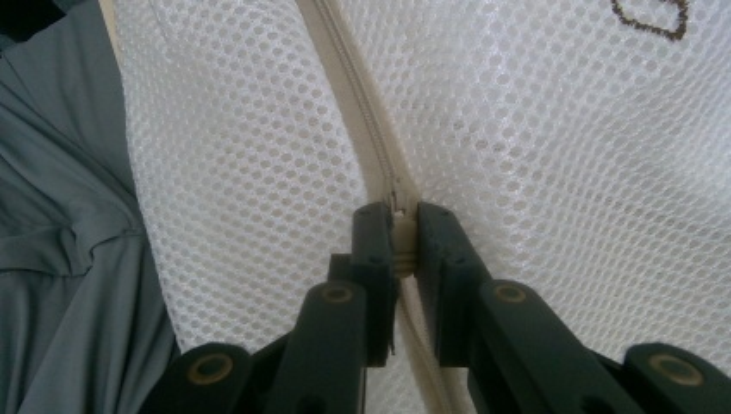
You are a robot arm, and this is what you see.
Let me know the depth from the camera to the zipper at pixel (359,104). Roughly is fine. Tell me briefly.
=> That's 10 cm.
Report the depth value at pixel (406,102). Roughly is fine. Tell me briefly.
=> It's about 10 cm away.
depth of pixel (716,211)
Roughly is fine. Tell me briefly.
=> That's 11 cm.
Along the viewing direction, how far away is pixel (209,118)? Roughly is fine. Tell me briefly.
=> Around 10 cm.
